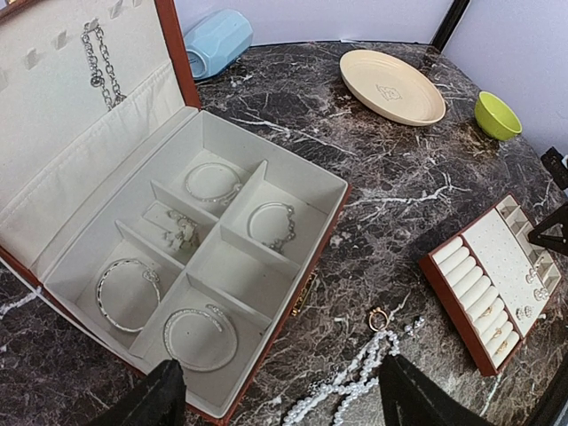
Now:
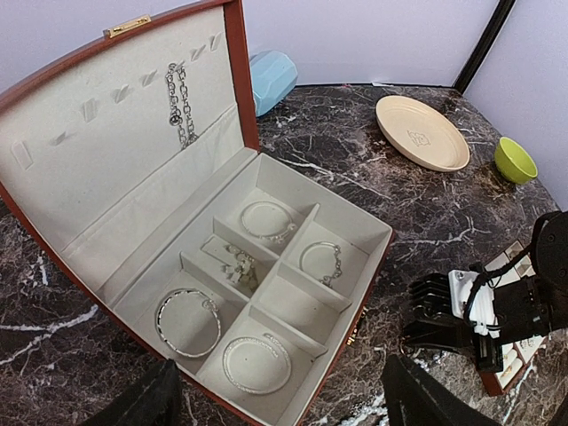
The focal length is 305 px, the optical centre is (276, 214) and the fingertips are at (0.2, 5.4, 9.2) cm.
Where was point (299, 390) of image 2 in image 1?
[246, 366]
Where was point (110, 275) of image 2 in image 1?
[43, 248]
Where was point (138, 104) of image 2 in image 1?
[52, 68]
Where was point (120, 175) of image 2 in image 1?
[40, 143]
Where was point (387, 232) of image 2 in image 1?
[343, 187]
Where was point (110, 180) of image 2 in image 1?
[30, 149]
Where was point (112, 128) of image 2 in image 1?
[26, 95]
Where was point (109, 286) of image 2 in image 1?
[42, 260]
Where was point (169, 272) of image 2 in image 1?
[107, 242]
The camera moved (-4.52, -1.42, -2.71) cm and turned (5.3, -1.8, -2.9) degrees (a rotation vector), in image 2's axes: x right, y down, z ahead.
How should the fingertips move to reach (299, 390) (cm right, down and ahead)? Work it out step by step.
Match in image 1: (246, 366)
Lens distortion: too large to triangulate
Depth ~ 24.1 cm
Right of the camera ~ 2.1 cm
Down from the camera ~ 15.7 cm
From the fingertips = (right, down, depth) - fingertips = (2.1, 15.7, 24.1) - (0.2, 5.4, 9.2) = (1.9, 10.3, 14.9) cm
Between the fingers? no
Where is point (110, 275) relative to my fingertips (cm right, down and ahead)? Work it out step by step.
Match in image 1: (43, 248)
Lens distortion: too large to triangulate
Depth ~ 22.5 cm
Right of the camera ~ -13.8 cm
Down from the camera ~ 5.1 cm
From the fingertips = (right, down, depth) - fingertips = (-13.8, 5.1, 22.5) - (0.2, 5.4, 9.2) = (-14.0, -0.3, 13.3) cm
Between the fingers? no
